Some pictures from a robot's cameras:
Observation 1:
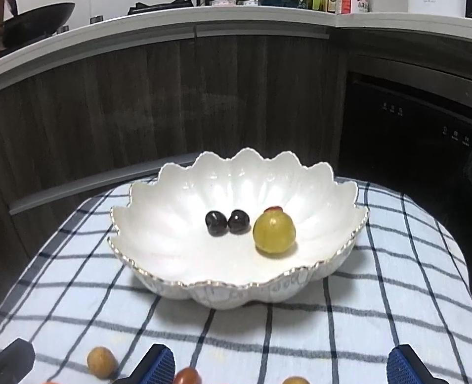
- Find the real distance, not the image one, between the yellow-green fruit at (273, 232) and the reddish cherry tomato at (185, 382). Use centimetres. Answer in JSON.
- {"result_cm": 18}
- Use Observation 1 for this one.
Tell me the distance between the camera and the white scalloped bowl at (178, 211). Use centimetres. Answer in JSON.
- {"result_cm": 42}
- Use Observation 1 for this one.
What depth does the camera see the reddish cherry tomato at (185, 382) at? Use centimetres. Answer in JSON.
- {"result_cm": 19}
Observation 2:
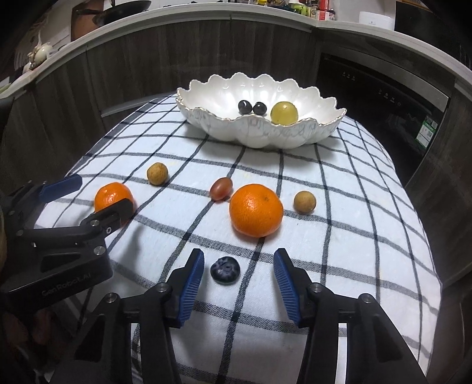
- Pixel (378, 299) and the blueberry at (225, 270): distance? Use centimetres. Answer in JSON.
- {"result_cm": 14}
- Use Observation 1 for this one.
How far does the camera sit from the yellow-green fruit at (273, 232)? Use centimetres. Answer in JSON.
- {"result_cm": 32}
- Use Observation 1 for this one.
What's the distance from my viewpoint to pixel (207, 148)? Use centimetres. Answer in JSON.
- {"result_cm": 83}
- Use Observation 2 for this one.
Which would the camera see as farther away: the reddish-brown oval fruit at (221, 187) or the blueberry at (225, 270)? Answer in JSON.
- {"result": "reddish-brown oval fruit"}
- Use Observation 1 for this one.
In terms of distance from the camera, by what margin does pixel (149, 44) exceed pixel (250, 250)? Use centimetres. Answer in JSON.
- {"result_cm": 31}
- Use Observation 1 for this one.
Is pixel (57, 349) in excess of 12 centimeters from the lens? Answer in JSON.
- {"result": true}
